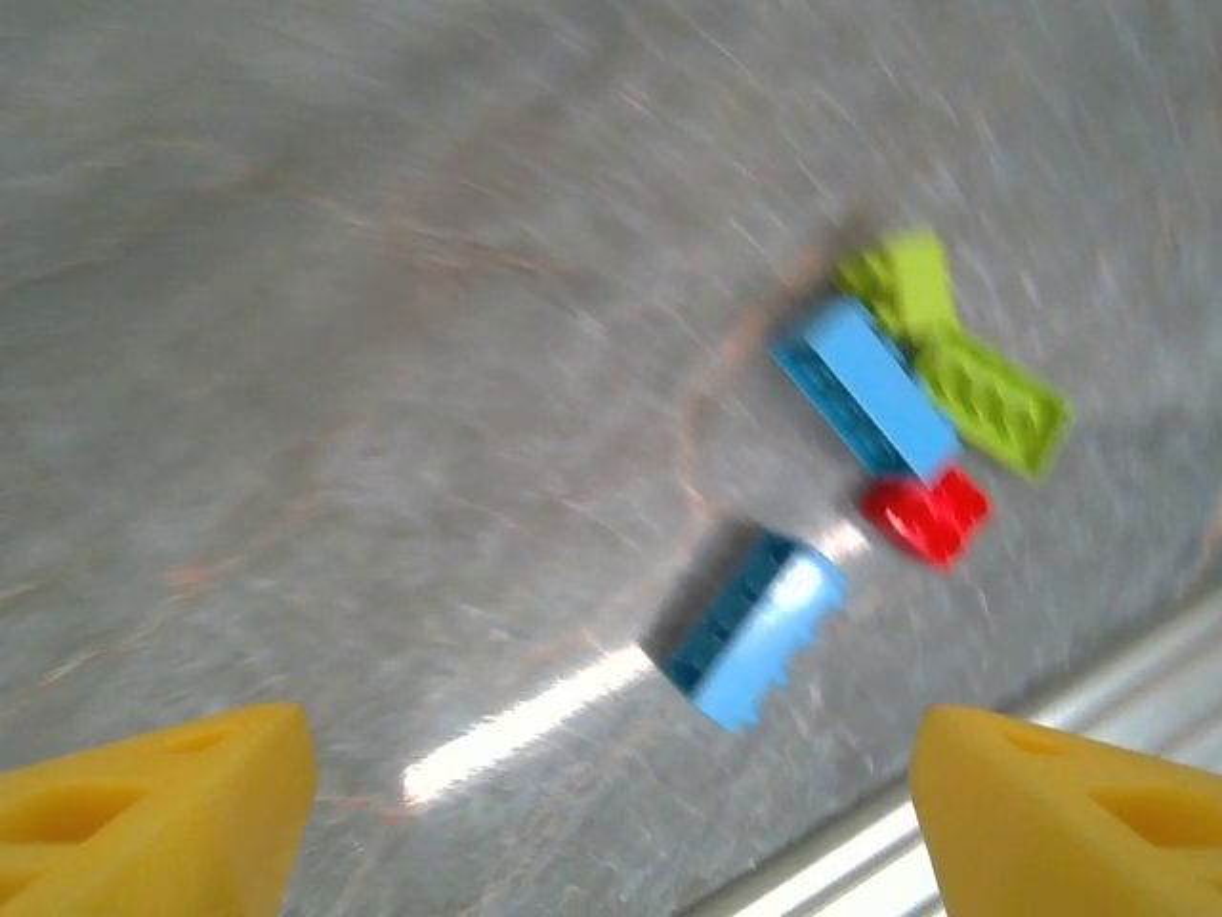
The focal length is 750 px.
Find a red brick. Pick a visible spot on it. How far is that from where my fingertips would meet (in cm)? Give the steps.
Where the fingertips would meet: at (611, 738), depth ≈ 9.4 cm
Red brick: at (927, 516), depth ≈ 26.4 cm
Ahead = object depth − fingertip depth = 26.4 − 9.4 = 17.0 cm
Right of the fingertips ≈ 11.3 cm
Down from the fingertips ≈ -1.5 cm
Total distance = √(ahead² + right² + down²) = √(17.0² + 11.3² + (-1.5)²) = 20.5 cm
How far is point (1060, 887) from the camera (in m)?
0.07
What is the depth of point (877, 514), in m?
0.27
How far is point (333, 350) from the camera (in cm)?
23.6
